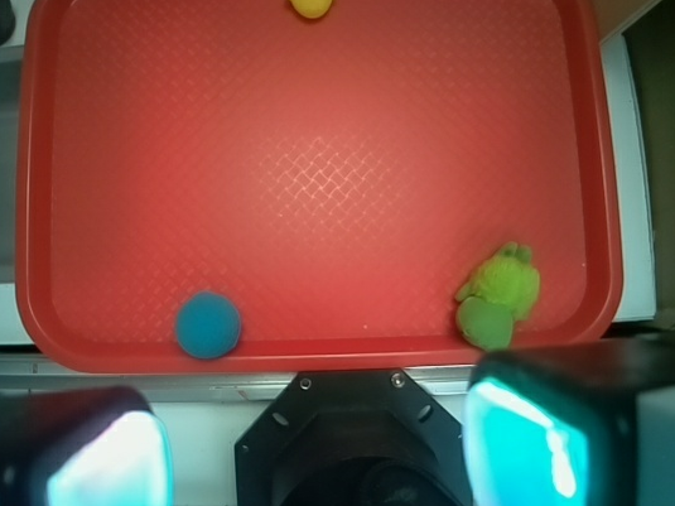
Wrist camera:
1. depth from camera for the point at (x=193, y=176)
28.3 cm.
2. what is distance of the point at (x=390, y=38) to the camera
30.2 cm.
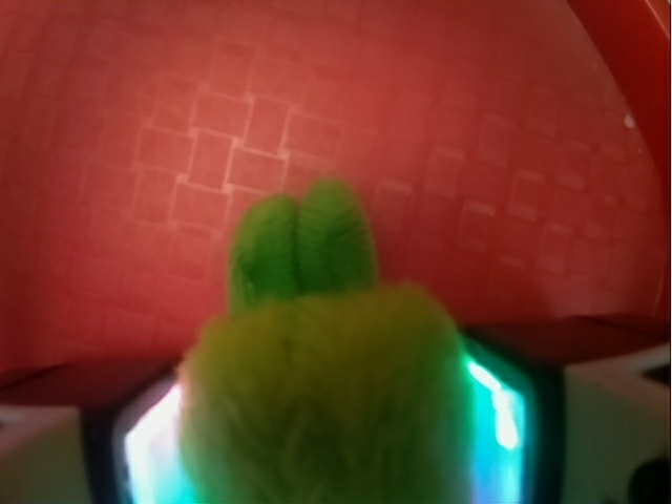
3. depth from camera for the point at (x=144, y=188)
6.4 cm.
4. what is distance of the point at (x=219, y=203) to the camera
6.4 cm.
